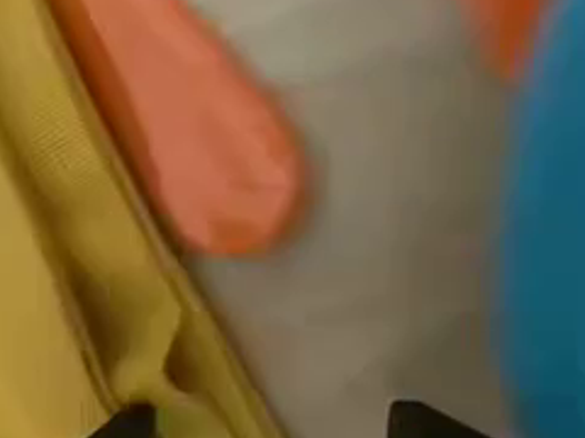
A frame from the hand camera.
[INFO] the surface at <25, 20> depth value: 100 millimeters
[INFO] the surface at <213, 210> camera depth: 106 millimeters
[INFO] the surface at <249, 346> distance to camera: 113 millimeters
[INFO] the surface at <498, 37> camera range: 97 millimeters
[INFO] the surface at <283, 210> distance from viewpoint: 105 millimeters
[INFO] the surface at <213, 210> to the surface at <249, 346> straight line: 21 millimeters
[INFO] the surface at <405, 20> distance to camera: 100 millimeters
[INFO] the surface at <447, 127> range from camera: 102 millimeters
